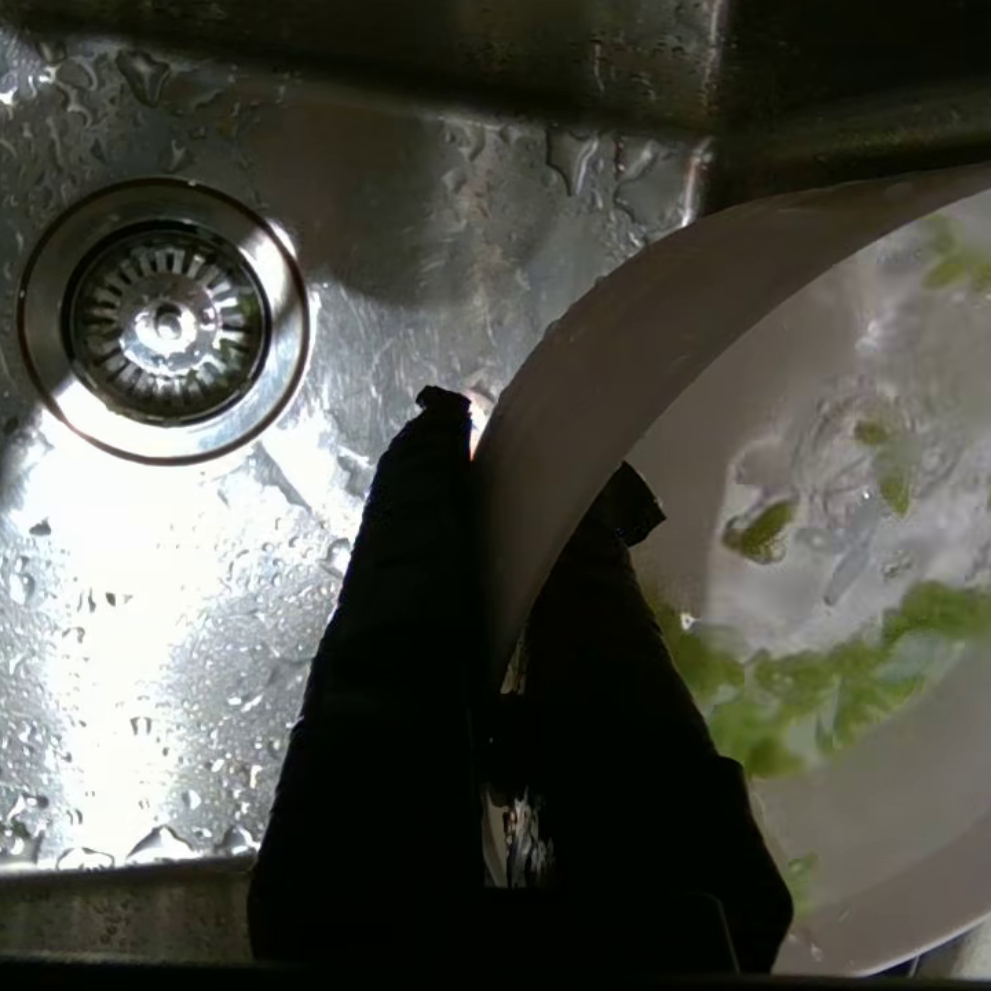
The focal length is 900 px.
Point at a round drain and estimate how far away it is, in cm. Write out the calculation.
Pixel: (163, 293)
Endpoints: (19, 321), (307, 321)
Size in pixels = 307 - 19 = 288 px
Real size ≈ 12.2 cm
Depth = focal length * real size / size in pixels = 900 * 12.2 / 288 = 38.1 cm
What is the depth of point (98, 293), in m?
0.381
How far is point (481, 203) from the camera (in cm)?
41.3
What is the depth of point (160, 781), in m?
0.454
